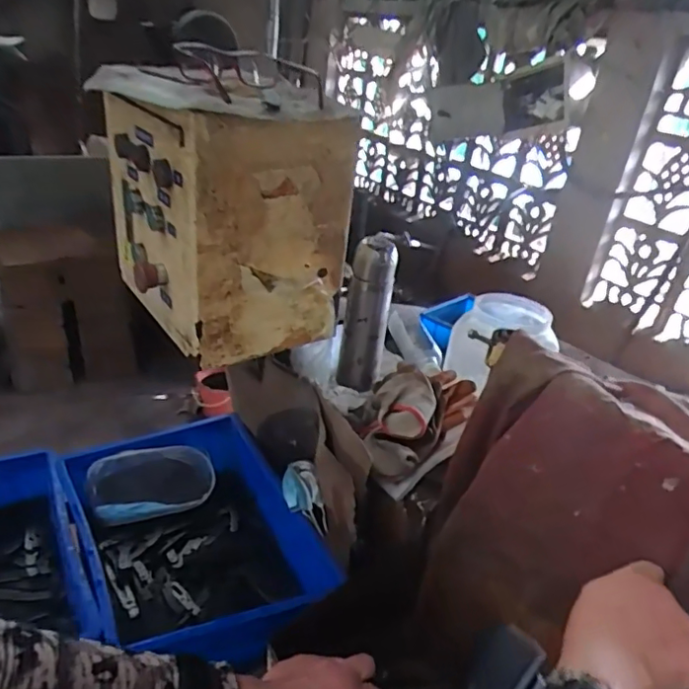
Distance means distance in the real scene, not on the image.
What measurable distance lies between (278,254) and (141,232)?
0.193 meters

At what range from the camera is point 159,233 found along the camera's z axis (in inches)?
26.18

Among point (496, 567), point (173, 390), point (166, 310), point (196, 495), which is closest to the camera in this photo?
point (496, 567)

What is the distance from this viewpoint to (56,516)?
2.600 ft

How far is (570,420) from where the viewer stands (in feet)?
1.919

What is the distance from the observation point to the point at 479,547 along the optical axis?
0.591 meters

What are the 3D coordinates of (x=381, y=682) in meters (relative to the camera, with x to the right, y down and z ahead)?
(0.036, 0.326, 0.543)

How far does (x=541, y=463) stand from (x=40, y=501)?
0.771m

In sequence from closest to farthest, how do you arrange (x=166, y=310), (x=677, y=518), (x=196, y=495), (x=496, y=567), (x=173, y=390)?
1. (x=677, y=518)
2. (x=496, y=567)
3. (x=166, y=310)
4. (x=196, y=495)
5. (x=173, y=390)

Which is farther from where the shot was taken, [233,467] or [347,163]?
[233,467]

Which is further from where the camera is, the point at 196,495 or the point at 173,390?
the point at 173,390

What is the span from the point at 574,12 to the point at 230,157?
239.8 centimetres

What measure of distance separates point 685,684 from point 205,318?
531 millimetres

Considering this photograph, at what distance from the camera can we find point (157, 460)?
3.076 feet

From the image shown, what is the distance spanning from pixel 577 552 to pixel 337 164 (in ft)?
1.521

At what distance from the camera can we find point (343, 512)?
719 mm

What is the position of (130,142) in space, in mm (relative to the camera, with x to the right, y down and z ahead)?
(-257, -243, 677)

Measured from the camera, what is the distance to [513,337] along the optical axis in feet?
2.165

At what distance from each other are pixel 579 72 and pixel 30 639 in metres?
2.719

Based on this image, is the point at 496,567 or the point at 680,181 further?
the point at 680,181

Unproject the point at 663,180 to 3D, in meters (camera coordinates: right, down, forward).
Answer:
(1.328, -0.683, 2.339)

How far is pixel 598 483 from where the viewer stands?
1.777 feet

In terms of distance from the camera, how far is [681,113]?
223.3cm
